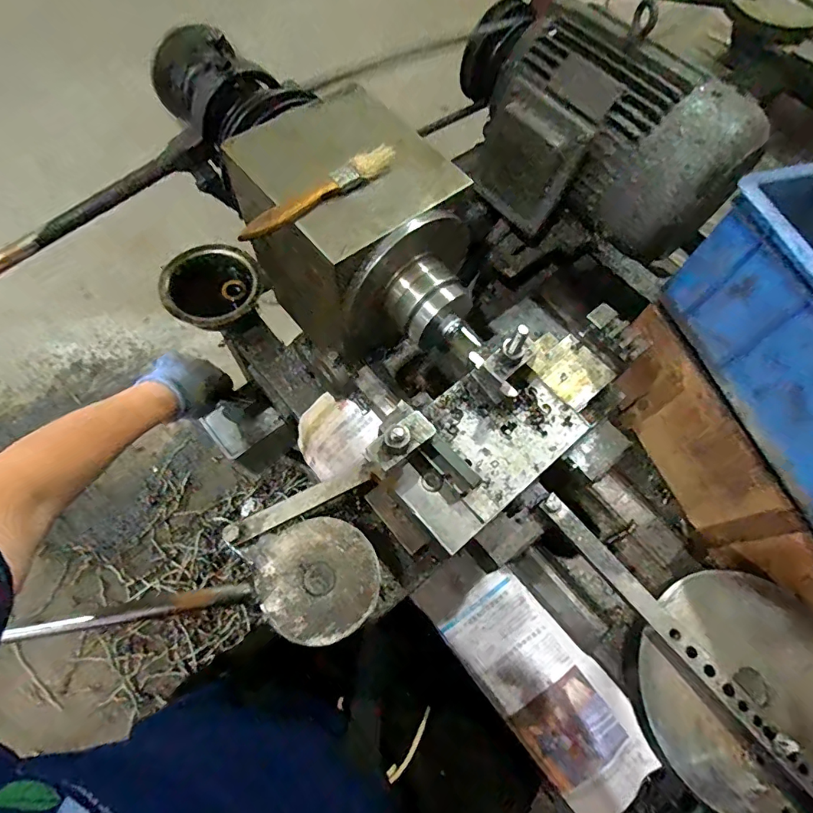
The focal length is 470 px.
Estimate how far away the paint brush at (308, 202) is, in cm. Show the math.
Opposite edges: (238, 237), (395, 151)
Actual size parallel to the image plane: about 14.9 cm
Size in pixels = sqrt((395 - 238)^2 + (237 - 151)^2) = 179 px
Distance = focal length * actual size / size in pixels = 470 * 14.9 / 179 = 39.1 cm
